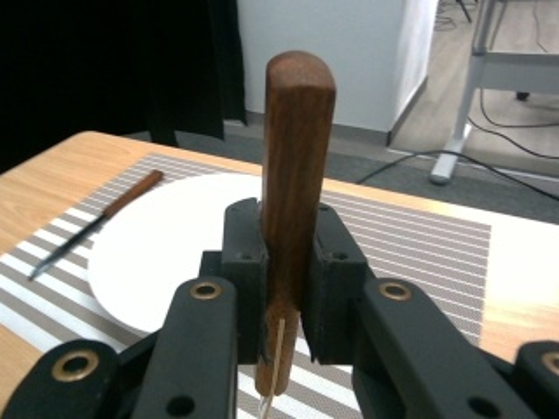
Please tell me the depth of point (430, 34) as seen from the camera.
I'd estimate 2.1 m.
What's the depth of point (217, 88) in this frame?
Depth: 1.5 m.
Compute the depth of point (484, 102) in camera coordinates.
It's about 2.1 m away.
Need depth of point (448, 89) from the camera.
That's 2.3 m.
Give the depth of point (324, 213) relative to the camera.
Somewhere near 0.1 m.
